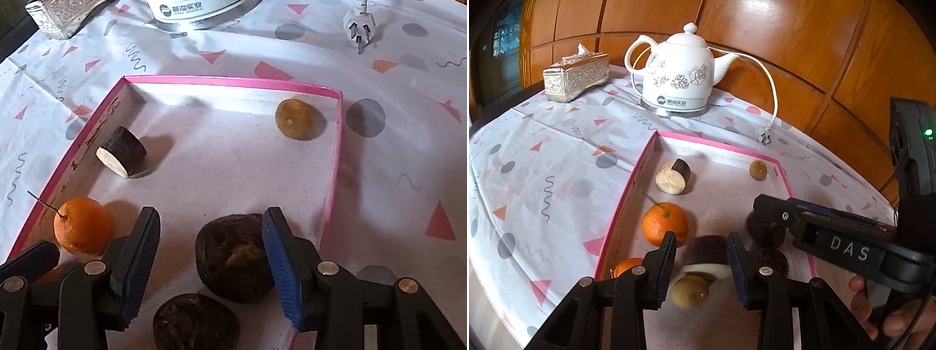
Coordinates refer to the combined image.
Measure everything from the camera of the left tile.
Depth-wise, which is further back, the dark rough fruit at <235, 256> or the patterned tablecloth at <446, 139>?
the patterned tablecloth
Do you know how wide the small tan fruit at <293, 117> is, in centimeters? A rough figure will do. Don't use digits.
three centimetres
Which sits in front relative to the camera, the pink-rimmed tray at <334, 166> or the small tan fruit at <293, 117>?
the pink-rimmed tray
Based on this photo, what's the distance between the patterned tablecloth at <446, 139> and the dark rough fruit at <235, 256>, in centimeters? A rough figure will do. Don't use digits.
seventeen centimetres
